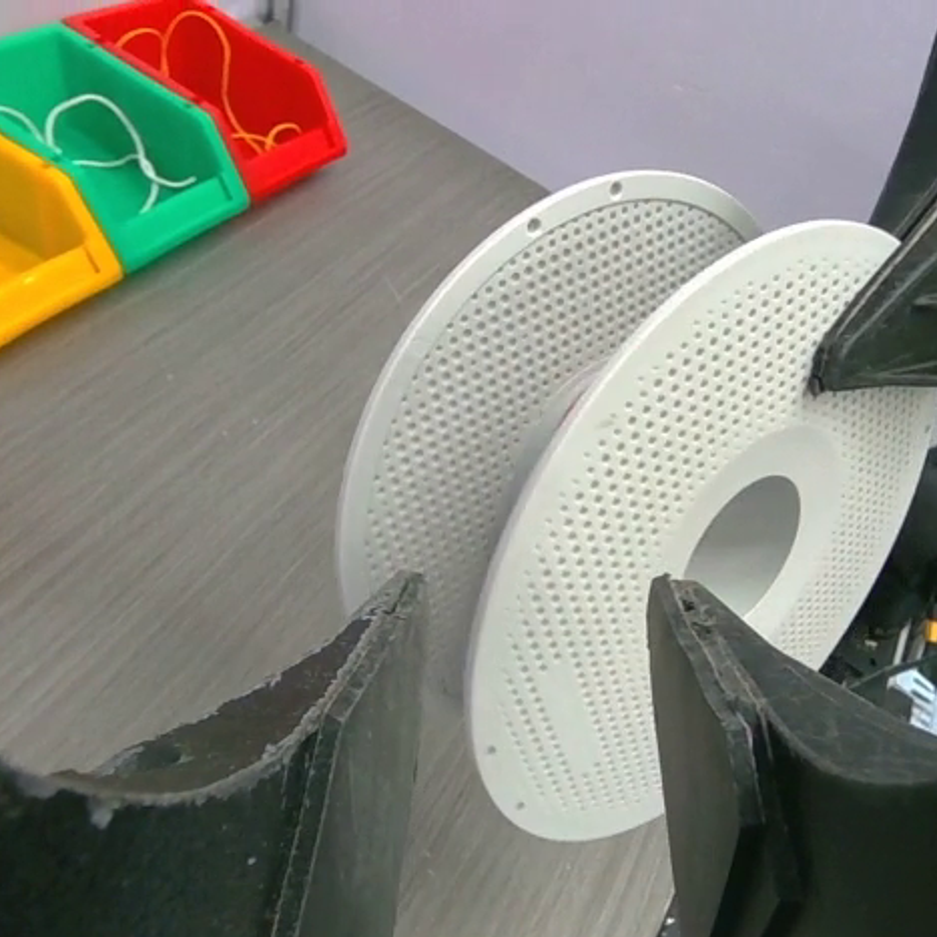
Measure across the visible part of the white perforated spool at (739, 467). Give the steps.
Real size ≈ 18.8 cm
Opposite edges: (519, 825), (884, 233)
Apparent size = √((884 − 519)² + (825 − 233)²) = 695 px
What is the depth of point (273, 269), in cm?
66.0
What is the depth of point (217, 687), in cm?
45.9
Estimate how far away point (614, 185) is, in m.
0.246
